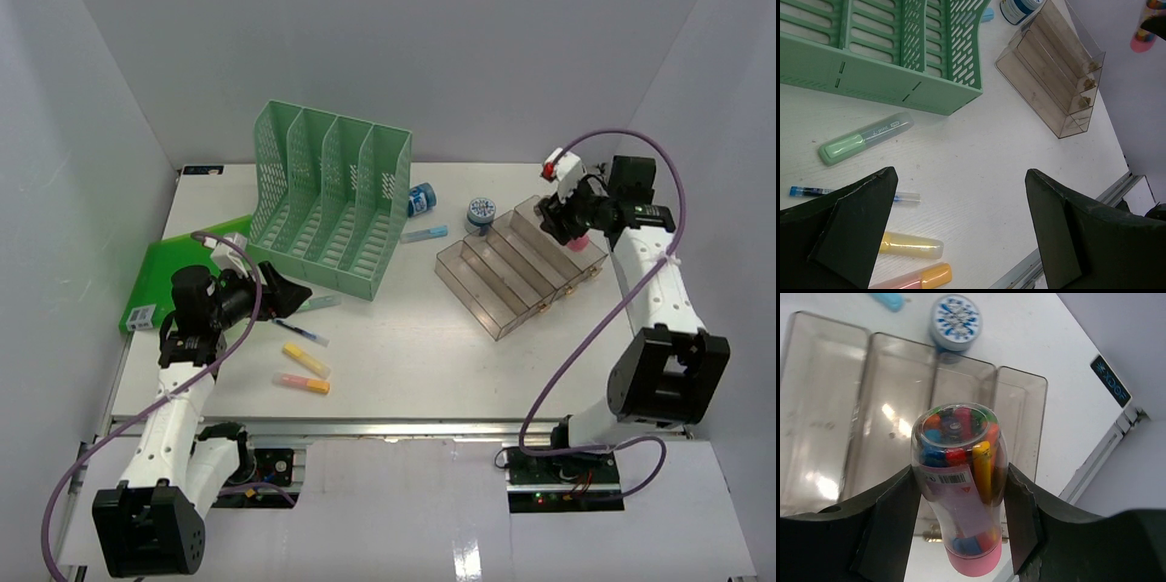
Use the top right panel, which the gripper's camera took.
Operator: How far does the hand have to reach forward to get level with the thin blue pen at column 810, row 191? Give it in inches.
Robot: 1.4
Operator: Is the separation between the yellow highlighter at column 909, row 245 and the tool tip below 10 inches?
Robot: yes
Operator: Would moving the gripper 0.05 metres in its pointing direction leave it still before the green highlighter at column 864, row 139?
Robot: yes
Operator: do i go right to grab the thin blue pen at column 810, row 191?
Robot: no
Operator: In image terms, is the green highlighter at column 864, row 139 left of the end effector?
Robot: yes
